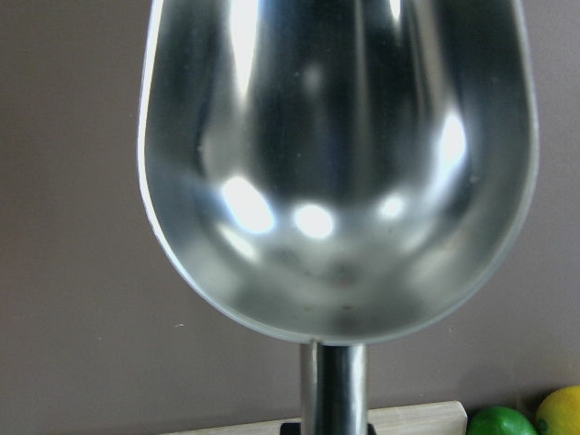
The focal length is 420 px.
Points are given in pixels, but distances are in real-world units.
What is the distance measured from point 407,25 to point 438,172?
0.042 meters

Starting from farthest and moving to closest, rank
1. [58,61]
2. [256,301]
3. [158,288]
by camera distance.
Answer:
[158,288] → [58,61] → [256,301]

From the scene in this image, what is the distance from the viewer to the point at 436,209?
0.115 m

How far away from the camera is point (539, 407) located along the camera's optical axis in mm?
323

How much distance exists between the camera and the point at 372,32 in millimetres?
119

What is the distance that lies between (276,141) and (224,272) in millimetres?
40

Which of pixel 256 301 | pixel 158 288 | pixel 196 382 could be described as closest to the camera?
pixel 256 301

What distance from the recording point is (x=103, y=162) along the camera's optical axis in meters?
0.250

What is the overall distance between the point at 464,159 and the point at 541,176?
0.634ft

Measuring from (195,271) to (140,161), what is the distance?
32 mm

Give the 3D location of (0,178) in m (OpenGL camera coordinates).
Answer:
(-0.170, 0.023, -0.248)

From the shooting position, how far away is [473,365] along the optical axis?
1.051 ft

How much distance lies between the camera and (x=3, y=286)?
272 millimetres

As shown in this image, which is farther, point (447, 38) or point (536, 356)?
point (536, 356)

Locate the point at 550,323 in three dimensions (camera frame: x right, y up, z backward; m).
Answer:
(0.192, -0.078, -0.312)

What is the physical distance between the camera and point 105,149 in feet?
0.811

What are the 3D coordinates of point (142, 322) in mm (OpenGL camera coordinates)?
(-100, -71, -288)

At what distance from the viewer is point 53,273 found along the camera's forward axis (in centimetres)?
27.1

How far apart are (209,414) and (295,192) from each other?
0.259m

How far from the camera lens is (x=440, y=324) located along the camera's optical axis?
0.306m

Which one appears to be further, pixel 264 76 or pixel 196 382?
pixel 196 382

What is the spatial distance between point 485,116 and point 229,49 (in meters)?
0.073
